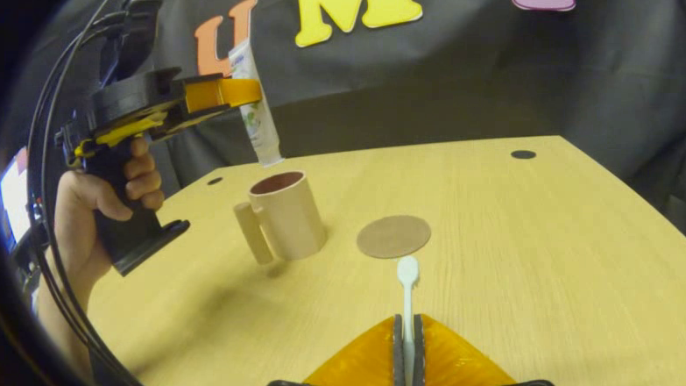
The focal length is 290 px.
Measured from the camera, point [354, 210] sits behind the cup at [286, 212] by 12 centimeters.
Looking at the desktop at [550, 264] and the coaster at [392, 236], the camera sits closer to the desktop.
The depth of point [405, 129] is 67 centimeters.
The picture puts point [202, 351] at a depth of 20 centimeters.
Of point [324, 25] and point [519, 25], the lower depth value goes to point [519, 25].
